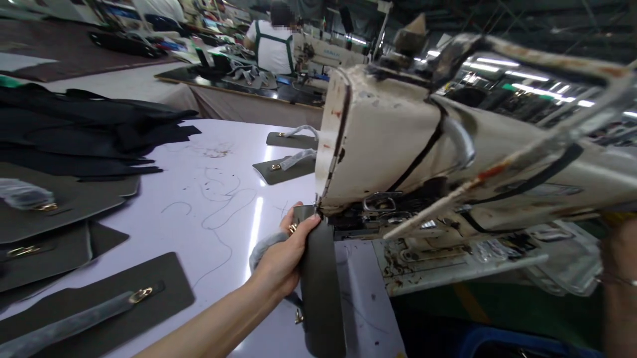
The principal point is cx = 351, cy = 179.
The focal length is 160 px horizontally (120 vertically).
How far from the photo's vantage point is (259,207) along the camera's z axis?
0.379 m

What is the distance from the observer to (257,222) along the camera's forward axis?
0.354 metres

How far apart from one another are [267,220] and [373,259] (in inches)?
10.75

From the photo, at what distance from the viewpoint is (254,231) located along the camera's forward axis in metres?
0.340

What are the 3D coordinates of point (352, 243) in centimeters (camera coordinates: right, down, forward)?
(0.2, 20.3, 37.2)

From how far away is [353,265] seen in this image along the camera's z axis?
1.103ft

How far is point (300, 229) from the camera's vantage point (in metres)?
0.220

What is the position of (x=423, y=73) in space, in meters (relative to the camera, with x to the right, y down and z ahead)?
(0.028, -0.055, 0.061)

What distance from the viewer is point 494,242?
486mm

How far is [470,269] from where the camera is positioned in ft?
1.367

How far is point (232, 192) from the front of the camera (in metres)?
0.391

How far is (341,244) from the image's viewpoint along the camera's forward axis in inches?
14.19

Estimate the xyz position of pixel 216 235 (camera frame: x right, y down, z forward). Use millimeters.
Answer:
(-278, 154, 319)
